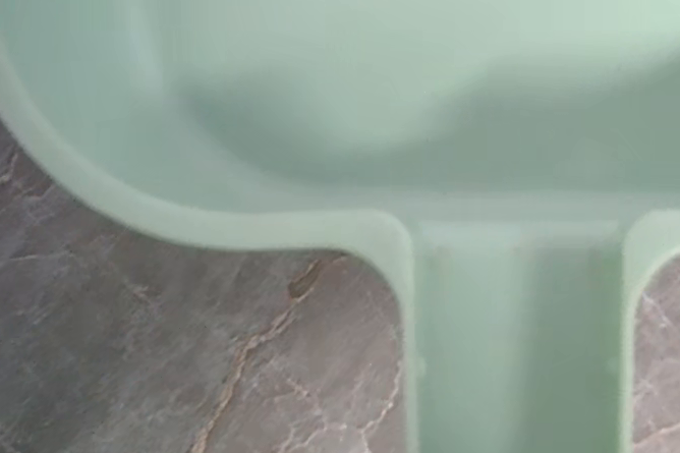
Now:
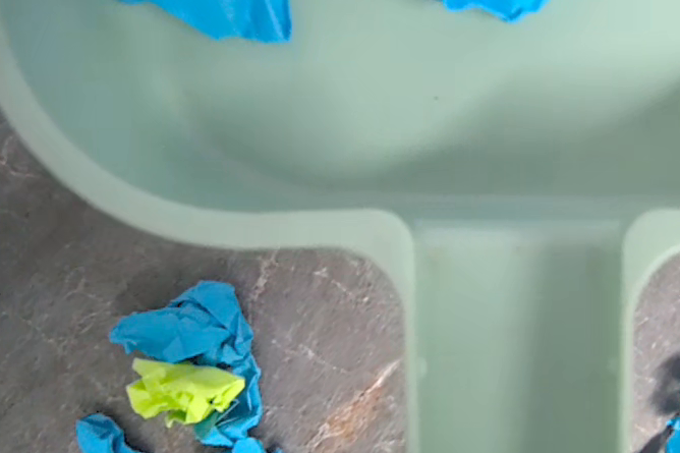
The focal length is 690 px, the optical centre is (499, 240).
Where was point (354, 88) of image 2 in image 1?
moved
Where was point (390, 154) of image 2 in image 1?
moved
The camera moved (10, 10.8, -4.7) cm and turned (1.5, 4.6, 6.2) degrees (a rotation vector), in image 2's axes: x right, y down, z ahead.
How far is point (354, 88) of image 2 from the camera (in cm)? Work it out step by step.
Same point in image 1: it moved, so can't triangulate
Estimated depth ~ 11.8 cm
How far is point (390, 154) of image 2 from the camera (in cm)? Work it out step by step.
Same point in image 1: it moved, so can't triangulate
Estimated depth ~ 11.8 cm
